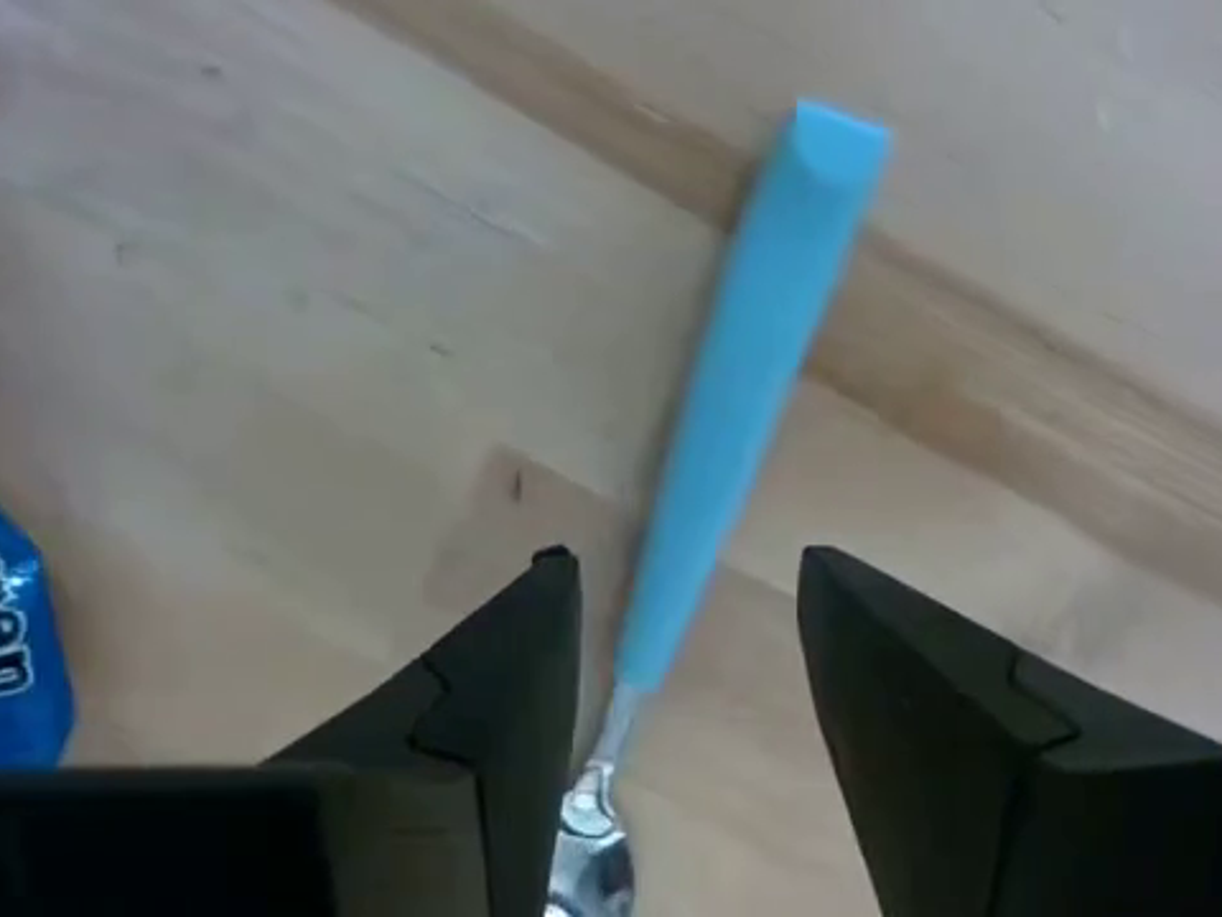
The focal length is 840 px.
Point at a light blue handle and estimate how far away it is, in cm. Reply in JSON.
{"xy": [823, 169], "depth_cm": 11.1}
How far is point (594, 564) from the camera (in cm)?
13.5
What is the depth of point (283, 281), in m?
0.123
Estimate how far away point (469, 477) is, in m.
0.131
